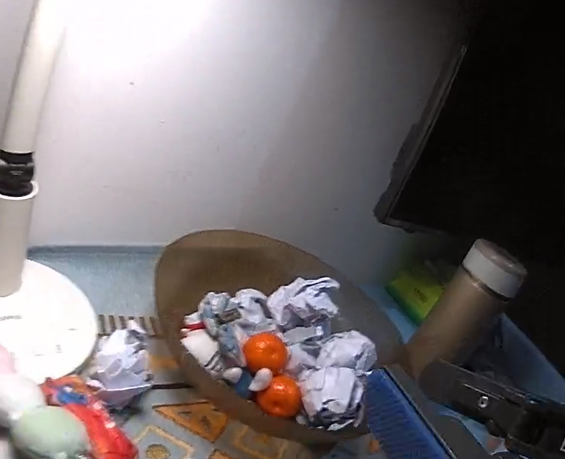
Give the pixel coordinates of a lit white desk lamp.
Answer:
[7,308]

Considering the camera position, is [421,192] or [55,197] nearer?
[55,197]

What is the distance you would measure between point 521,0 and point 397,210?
27.1cm

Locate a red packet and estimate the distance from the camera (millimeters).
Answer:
(99, 421), 278 millimeters

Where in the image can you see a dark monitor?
(551,34)

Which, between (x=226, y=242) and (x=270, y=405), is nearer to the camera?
(x=270, y=405)

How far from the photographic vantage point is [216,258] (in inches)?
19.79

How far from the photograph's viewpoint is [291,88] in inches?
18.53

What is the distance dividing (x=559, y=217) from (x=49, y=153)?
0.646m

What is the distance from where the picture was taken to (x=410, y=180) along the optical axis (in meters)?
0.472

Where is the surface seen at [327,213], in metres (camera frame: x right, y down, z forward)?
(0.060, -0.021, 0.601)

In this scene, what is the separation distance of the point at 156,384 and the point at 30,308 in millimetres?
127

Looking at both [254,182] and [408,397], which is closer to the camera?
[408,397]

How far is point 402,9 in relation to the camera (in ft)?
1.585

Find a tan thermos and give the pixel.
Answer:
(469, 302)

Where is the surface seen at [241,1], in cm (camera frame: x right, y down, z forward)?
(-2.9, -21.2, 39.2)

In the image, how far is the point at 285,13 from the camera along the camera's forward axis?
41.9 cm

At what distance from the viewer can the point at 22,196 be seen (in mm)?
314

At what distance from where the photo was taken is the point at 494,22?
1.326 ft

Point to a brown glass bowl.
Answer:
(221,242)

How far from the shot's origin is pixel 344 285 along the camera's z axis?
0.539m

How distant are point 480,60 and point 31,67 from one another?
415mm
